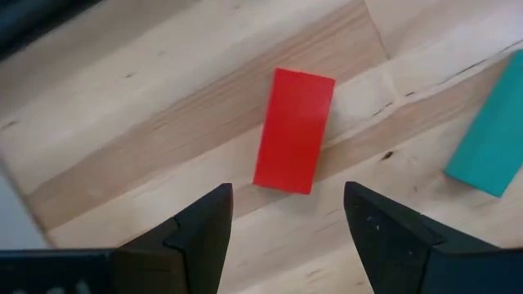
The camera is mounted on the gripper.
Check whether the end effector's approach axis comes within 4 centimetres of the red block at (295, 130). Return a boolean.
True
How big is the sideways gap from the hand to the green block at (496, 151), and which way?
11.2 centimetres right
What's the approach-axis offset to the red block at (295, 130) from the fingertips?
3.4 centimetres
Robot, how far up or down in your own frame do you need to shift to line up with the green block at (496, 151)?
0.5 centimetres up
